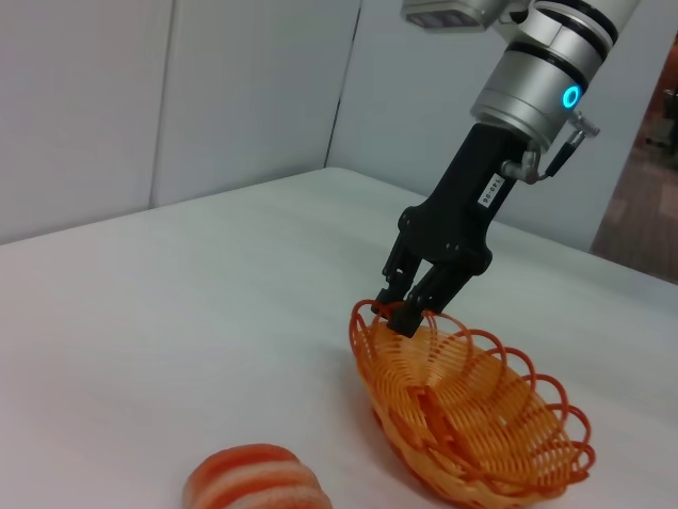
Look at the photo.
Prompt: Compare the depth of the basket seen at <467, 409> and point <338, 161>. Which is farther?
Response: point <338, 161>

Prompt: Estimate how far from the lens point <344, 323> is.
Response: 0.491 metres

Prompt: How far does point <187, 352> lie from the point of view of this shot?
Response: 0.405 metres

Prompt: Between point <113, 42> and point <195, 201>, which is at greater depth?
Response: point <195, 201>

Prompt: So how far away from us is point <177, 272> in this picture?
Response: 0.505 metres

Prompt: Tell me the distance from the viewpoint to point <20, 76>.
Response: 0.441 metres

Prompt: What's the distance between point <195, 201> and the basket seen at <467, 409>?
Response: 0.387 metres

